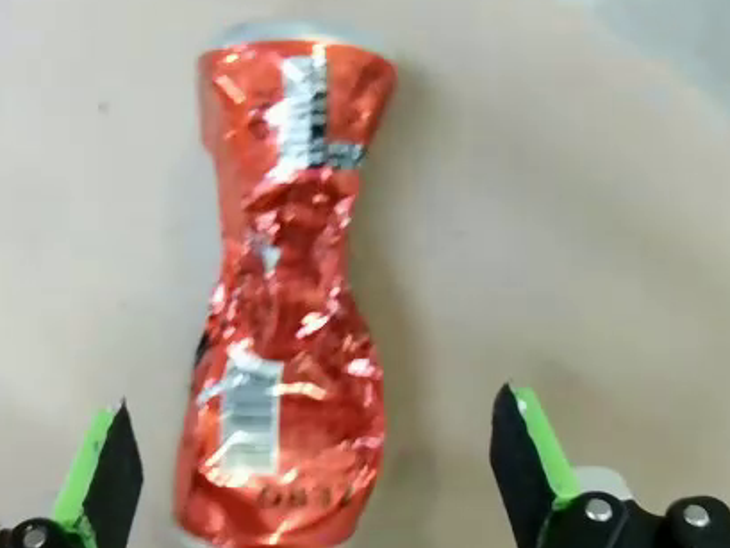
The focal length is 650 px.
1. depth check: the red can @ (282, 318) beyond the surface at (604, 93)?
No
2. Nearer to camera: the surface at (306, 443), or the surface at (511, 68)?
The surface at (306, 443)
3. Estimate the distance from the camera to the surface at (325, 263).
13.8 cm
